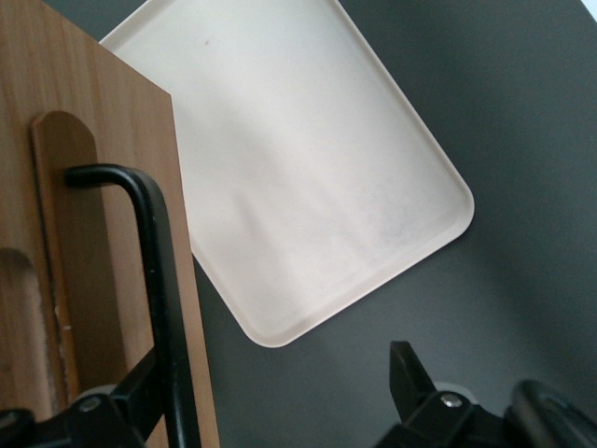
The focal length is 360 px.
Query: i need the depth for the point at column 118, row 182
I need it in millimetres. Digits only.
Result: 134
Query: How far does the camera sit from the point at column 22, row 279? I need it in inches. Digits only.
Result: 4.5
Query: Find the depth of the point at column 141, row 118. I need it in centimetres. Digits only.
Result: 19.7
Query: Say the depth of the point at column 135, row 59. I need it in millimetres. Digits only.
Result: 389
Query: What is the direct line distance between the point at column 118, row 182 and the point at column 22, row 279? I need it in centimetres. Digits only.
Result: 4.4
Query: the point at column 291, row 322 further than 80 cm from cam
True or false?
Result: False
